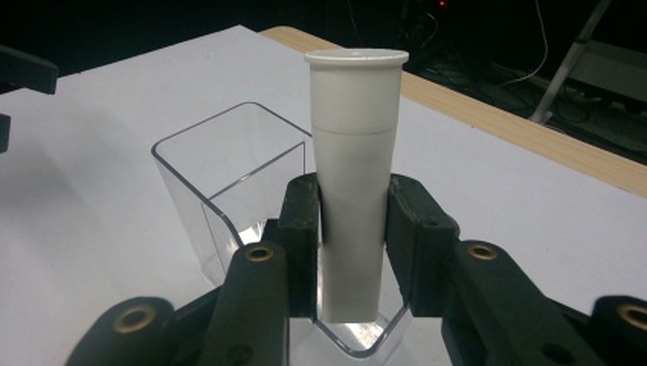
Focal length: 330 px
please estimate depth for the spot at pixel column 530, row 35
148.5 centimeters
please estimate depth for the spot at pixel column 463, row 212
26.3 centimeters
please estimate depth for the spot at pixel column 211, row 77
41.2 centimeters
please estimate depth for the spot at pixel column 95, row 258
22.4 centimeters
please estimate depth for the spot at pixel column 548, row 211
26.7 centimeters
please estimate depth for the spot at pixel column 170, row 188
15.4 centimeters
